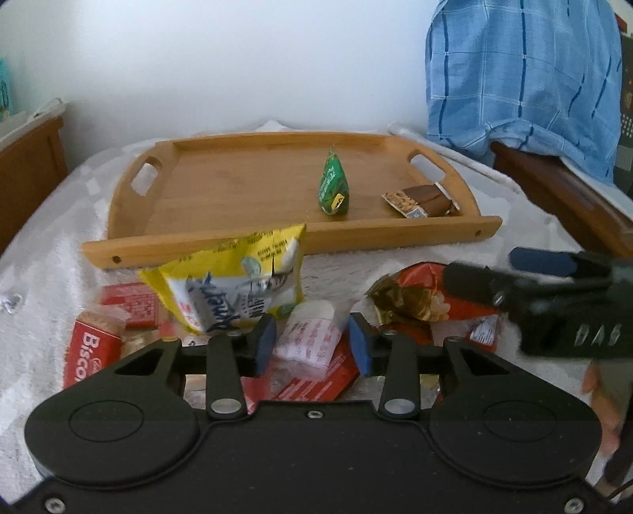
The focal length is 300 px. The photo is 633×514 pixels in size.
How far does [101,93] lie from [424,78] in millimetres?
754

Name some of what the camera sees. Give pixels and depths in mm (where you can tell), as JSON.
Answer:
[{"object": "clear pink-printed packet", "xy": [311, 336]}, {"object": "green pouch", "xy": [333, 189], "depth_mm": 261}, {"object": "wooden tray", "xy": [245, 178], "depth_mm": 336}]

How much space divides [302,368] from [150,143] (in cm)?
54.8

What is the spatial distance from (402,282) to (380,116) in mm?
601

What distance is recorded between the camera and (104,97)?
474mm

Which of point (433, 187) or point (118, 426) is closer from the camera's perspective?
point (118, 426)

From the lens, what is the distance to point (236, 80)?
54.1 centimetres

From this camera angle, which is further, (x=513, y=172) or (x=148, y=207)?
(x=513, y=172)

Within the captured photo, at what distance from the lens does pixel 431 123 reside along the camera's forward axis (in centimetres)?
60.8

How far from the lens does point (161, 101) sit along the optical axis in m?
0.527

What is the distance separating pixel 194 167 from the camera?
35.4cm

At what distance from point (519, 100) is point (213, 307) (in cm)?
69.4

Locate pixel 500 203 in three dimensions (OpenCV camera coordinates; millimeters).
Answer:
(270, -73, 365)

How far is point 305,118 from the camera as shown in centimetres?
62.6

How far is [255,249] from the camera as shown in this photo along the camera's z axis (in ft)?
0.486

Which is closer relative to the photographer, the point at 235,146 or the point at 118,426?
the point at 118,426

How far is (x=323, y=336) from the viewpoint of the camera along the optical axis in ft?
0.515

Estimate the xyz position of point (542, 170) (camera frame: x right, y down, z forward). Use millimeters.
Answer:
(476, -175, 467)
